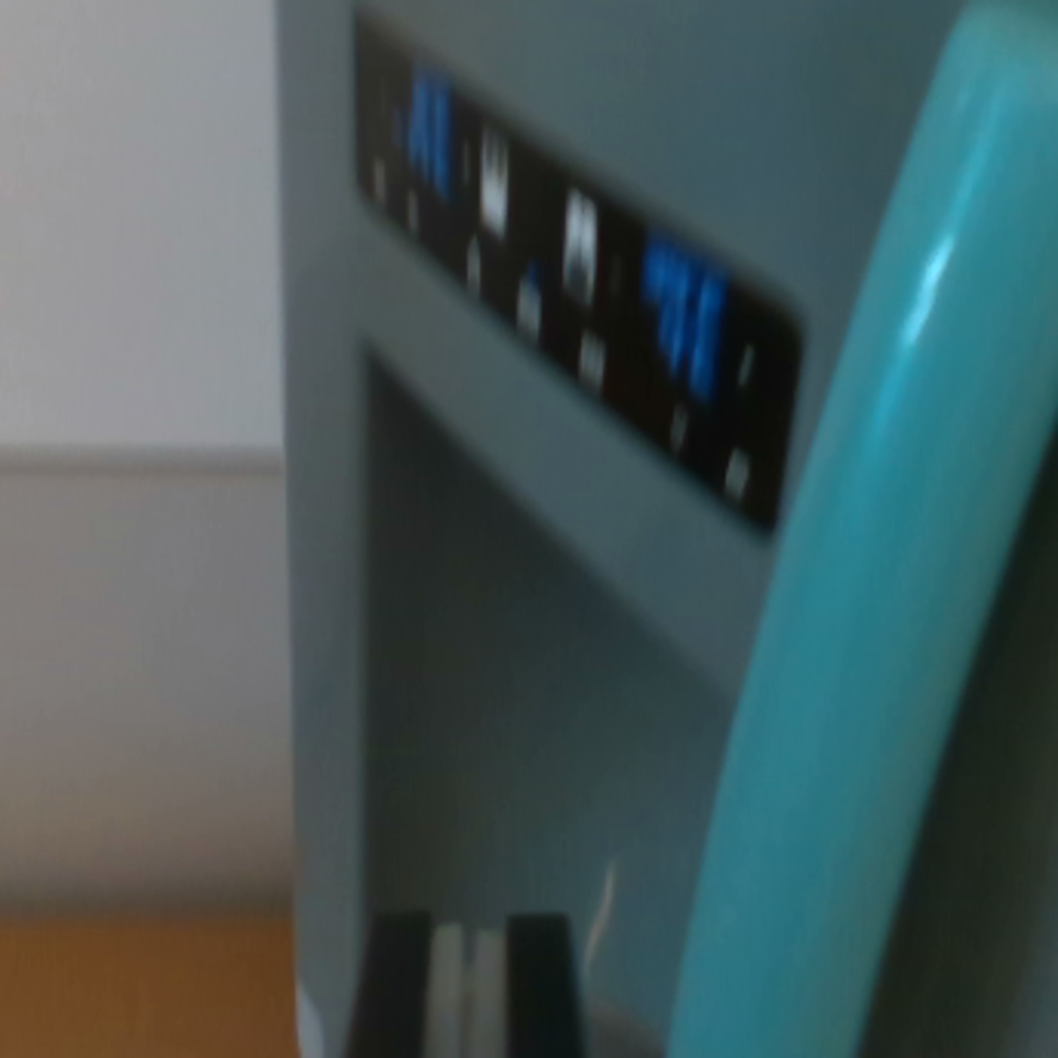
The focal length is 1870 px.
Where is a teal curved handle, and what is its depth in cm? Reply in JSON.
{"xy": [1053, 103], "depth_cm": 15.6}
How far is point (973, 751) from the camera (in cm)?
19.1
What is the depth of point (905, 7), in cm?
17.8
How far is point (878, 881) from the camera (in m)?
0.186
